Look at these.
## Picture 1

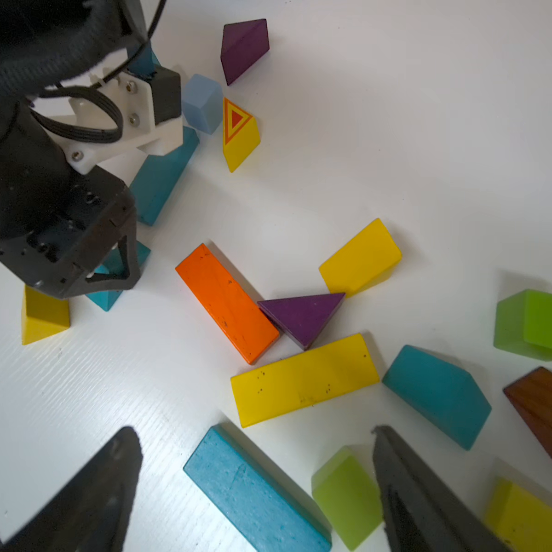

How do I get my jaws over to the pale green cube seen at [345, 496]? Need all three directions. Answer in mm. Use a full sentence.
The TCP reaches the pale green cube seen at [345, 496] after a tool-frame translation of 49 mm right, 83 mm down and 33 mm forward.
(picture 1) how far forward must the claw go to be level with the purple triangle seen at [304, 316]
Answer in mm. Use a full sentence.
The forward offset of the purple triangle seen at [304, 316] from the gripper's fingertips along the gripper's axis is 102 mm.
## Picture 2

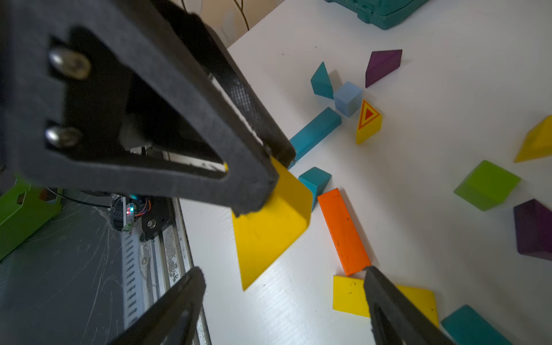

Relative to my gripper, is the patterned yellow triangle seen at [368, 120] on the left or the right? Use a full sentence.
The patterned yellow triangle seen at [368, 120] lies to the gripper's right.
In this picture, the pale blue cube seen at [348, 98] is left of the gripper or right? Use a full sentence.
In the photo, the pale blue cube seen at [348, 98] is found to the right of the gripper.
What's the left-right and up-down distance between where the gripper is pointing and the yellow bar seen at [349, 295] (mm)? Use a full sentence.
The alignment correction needed for the yellow bar seen at [349, 295] in the gripper's own frame is 71 mm right and 107 mm down.
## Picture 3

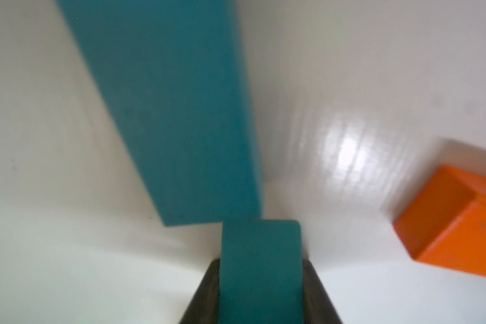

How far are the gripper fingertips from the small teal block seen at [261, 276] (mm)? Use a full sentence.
The distance separating the small teal block seen at [261, 276] from the fingertips is 21 mm.
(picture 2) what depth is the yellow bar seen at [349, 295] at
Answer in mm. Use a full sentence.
The scene depth at the yellow bar seen at [349, 295] is 197 mm.
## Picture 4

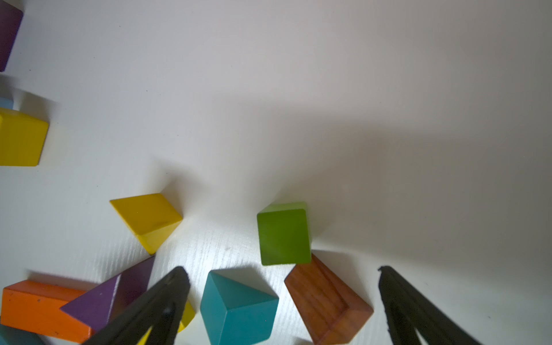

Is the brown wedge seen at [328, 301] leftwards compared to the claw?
no
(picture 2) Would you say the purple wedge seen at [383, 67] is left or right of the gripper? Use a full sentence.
The purple wedge seen at [383, 67] lies to the gripper's right.
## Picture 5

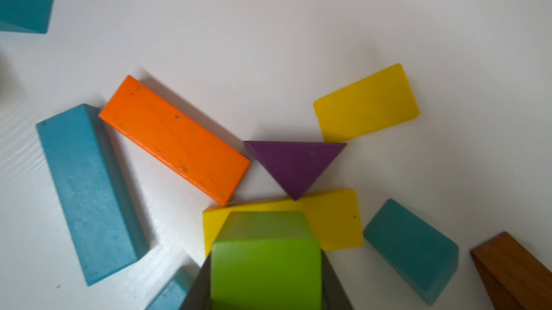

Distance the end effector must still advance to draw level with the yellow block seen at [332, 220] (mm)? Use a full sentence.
Projected onto the approach axis, the distance from the fingertips to the yellow block seen at [332, 220] comes to 51 mm.
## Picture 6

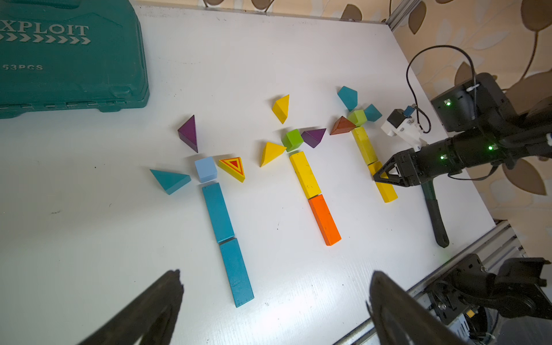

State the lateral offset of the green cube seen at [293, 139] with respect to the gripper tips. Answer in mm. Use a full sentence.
The lateral move that lines the hand up with the green cube seen at [293, 139] is 36 mm right.
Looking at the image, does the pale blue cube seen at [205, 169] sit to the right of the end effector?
no
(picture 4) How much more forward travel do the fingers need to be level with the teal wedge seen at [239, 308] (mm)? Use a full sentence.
The forward distance from the fingertips along the gripper's axis to the teal wedge seen at [239, 308] is 11 mm.
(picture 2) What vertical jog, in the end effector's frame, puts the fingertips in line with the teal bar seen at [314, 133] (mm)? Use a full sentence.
To bring the jaws onto the teal bar seen at [314, 133] vertically in the wrist view, the gripper should travel 3 mm up.
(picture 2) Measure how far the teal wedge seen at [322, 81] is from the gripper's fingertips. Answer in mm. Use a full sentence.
The distance separating the teal wedge seen at [322, 81] from the fingertips is 286 mm.
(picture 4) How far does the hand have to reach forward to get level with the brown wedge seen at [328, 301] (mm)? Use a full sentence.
Looking down the gripper's axis, the fingertips are behind the brown wedge seen at [328, 301] by 10 mm.
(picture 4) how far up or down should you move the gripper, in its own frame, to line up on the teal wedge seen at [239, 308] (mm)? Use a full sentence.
In the gripper's frame, the teal wedge seen at [239, 308] sits relative to its pointing line, up or down, at 43 mm down.
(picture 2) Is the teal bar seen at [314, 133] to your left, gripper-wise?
no
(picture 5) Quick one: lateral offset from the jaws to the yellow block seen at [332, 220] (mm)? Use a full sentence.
For the fingers to line up with the yellow block seen at [332, 220], the hand should shift 41 mm right.
